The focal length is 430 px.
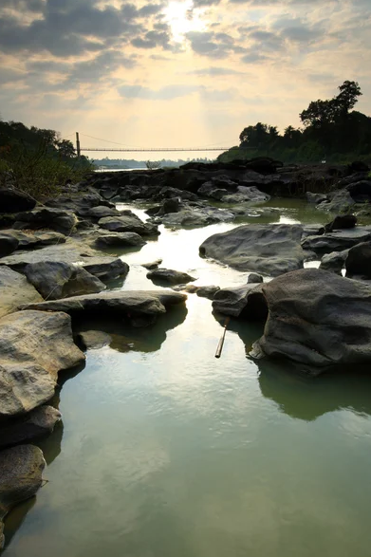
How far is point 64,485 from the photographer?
172cm

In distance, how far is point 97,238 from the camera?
6.68m

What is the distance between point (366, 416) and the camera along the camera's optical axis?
221 centimetres

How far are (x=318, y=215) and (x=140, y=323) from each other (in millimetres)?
8555

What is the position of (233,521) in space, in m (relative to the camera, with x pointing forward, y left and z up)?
(1.53, -0.17, -0.86)

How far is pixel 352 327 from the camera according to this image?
8.66ft

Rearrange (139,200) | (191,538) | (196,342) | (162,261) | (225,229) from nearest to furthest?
(191,538) → (196,342) → (162,261) → (225,229) → (139,200)

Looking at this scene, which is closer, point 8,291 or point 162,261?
point 8,291

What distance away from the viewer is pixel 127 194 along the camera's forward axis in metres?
17.8

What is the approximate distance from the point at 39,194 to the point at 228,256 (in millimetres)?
6085

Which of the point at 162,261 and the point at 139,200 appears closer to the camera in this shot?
the point at 162,261

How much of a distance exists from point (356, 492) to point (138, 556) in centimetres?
86

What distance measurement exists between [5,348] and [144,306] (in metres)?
1.21

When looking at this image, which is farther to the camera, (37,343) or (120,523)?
(37,343)

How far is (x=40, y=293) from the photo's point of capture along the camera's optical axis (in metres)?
3.89

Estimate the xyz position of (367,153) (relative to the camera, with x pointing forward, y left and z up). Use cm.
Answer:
(3209, -1348, 927)

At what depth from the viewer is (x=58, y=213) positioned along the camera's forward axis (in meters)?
7.52

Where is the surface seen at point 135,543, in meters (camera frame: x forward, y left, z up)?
(1.45, 0.17, -0.88)

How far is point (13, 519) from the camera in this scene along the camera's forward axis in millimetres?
1540

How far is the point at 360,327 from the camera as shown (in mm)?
2629

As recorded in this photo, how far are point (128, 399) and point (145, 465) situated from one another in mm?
542

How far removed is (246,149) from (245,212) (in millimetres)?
37507

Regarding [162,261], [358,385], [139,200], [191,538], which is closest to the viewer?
[191,538]
